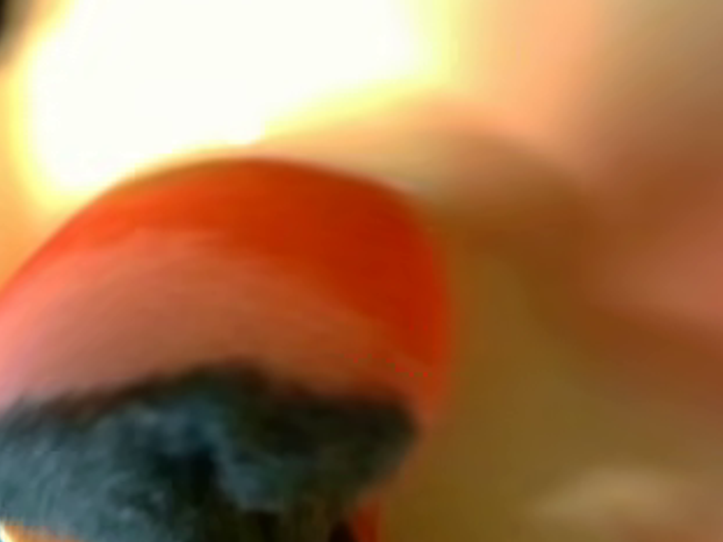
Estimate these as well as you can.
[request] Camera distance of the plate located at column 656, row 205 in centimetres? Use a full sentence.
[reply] The camera sees the plate located at column 656, row 205 at a depth of 6.5 centimeters.
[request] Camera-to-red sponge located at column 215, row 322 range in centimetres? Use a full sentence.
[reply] The red sponge located at column 215, row 322 lies at roughly 6.6 centimeters from the camera.
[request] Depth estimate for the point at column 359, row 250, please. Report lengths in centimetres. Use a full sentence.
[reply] In camera coordinates, the point at column 359, row 250 has a depth of 7.1 centimeters.
